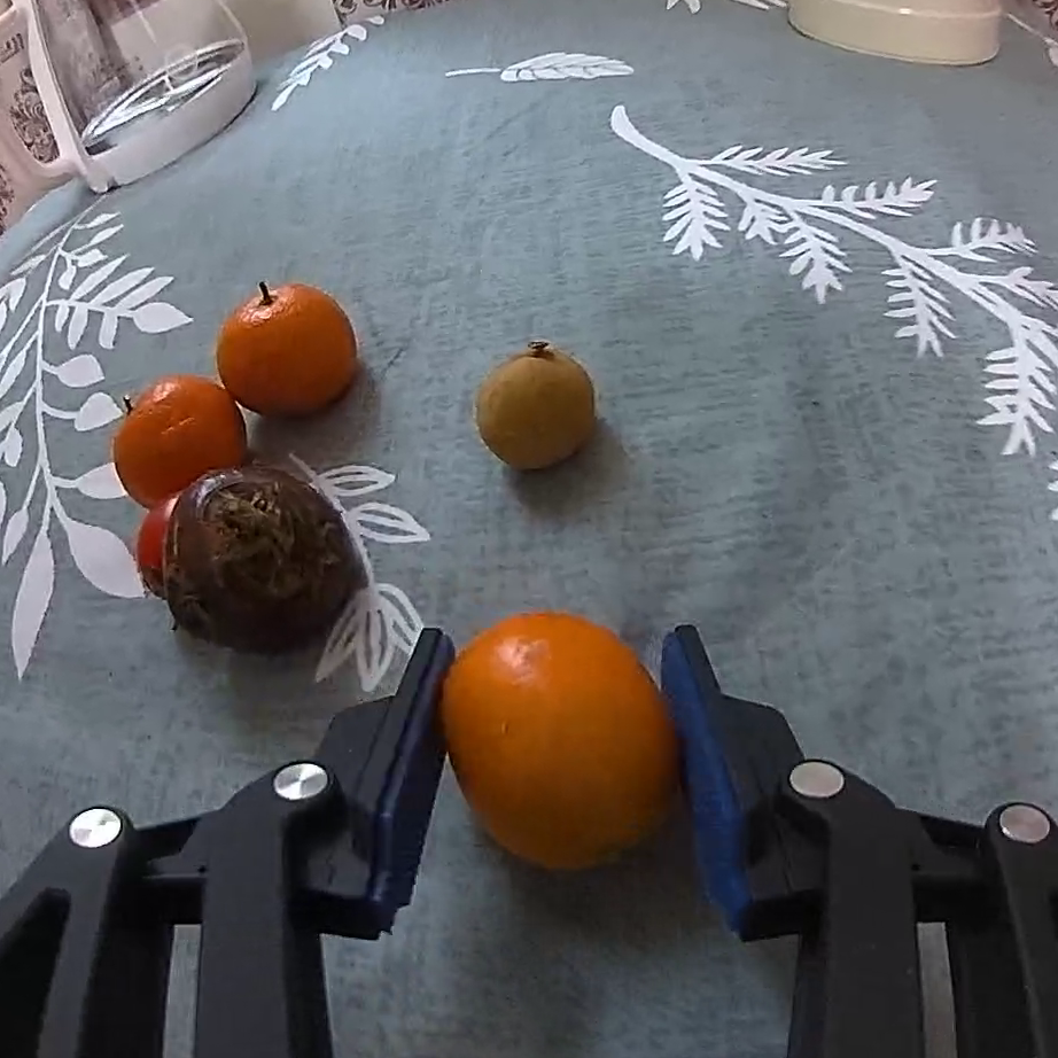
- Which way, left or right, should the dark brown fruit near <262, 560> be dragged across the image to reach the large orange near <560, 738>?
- right
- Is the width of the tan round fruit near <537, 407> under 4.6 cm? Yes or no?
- yes
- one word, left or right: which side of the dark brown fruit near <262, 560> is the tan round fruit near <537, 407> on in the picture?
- right
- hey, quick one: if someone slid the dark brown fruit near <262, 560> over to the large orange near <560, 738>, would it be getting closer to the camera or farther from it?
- closer
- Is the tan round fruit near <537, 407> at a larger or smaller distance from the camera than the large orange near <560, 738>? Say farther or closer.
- farther
